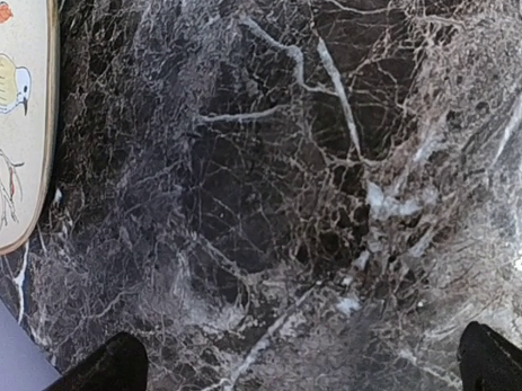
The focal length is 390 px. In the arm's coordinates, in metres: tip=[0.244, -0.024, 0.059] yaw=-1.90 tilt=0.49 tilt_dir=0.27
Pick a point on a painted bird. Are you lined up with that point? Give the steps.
Painted bird: pixel (0, 82)
Spot straight below the gripper: (340, 290)
Gap right in the image ≈ -0.199 m
Gap up in the image ≈ 0.098 m
Image right, in the arm's axes = (cos(yaw), sin(yaw)) = (cos(-1.90), sin(-1.90)) = (-0.323, -0.946)
Image up, in the arm's axes = (-sin(yaw), cos(yaw)) = (0.946, -0.323)
Move = gap right * image right + gap up * image up = -0.199 * (-0.323, -0.946) + 0.098 * (0.946, -0.323) = (0.157, 0.157) m
Target = tip + move = (0.244, -0.024) + (0.157, 0.157) = (0.401, 0.133) m
Distance to move = sqrt(0.157^2 + 0.157^2) = 0.222 m
Lined up (within 0.02 m)? 0.222 >= 0.02, so no
